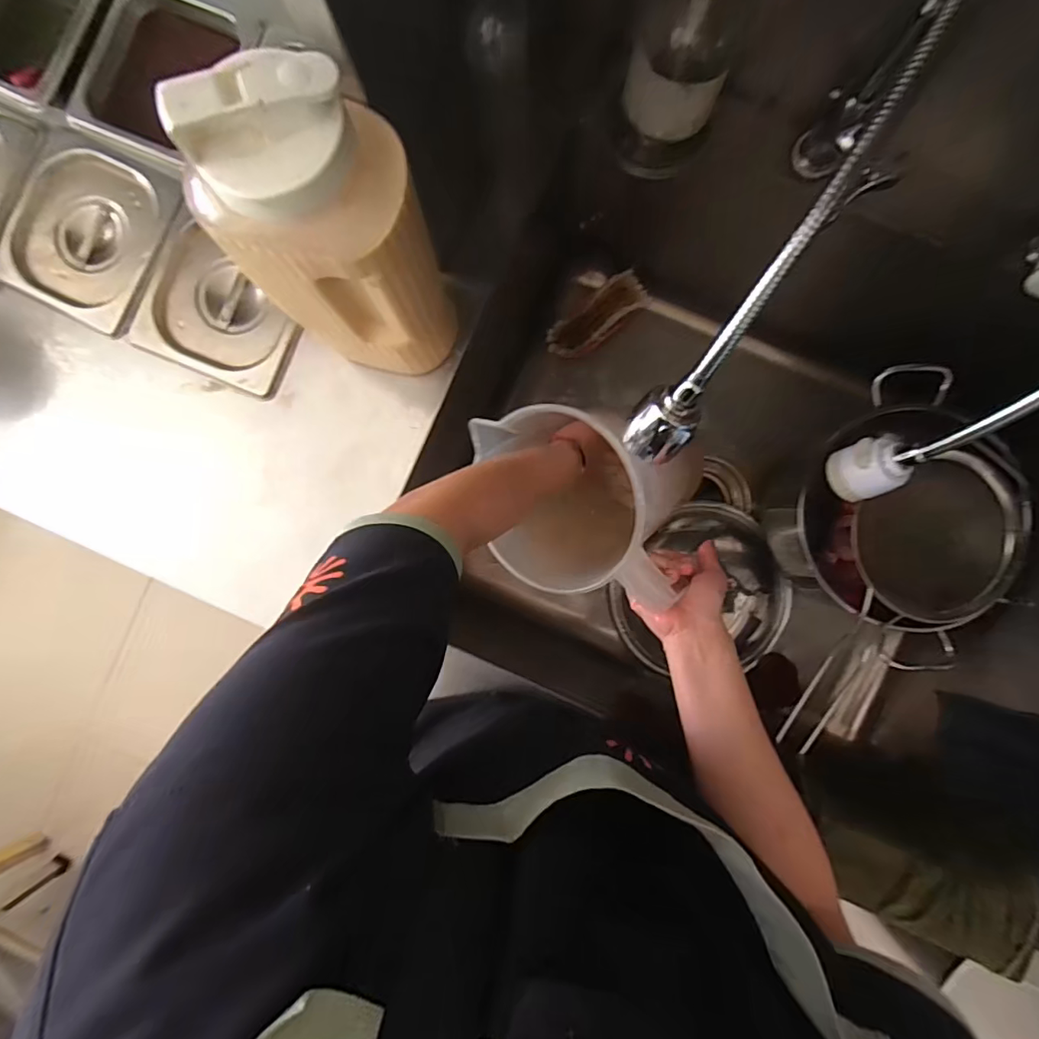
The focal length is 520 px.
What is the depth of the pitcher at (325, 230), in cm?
39.2
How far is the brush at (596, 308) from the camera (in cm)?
77.7
